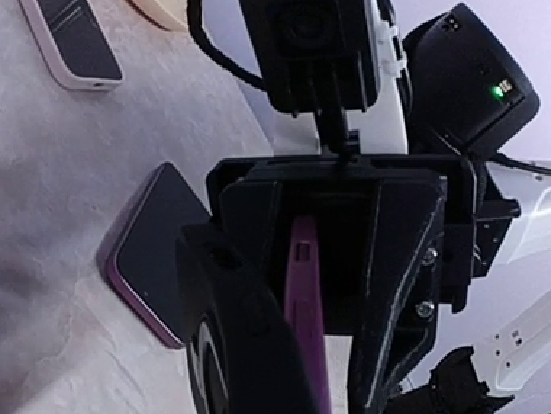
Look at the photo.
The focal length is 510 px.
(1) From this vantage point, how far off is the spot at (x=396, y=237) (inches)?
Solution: 5.7 in
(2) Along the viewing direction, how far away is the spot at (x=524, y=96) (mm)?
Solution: 222 mm
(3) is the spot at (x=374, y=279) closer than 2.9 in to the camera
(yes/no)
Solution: no
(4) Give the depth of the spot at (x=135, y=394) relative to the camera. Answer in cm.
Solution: 24.1 cm
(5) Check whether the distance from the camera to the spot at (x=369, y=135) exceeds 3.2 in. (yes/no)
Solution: yes
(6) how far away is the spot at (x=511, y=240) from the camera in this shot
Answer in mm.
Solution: 301 mm
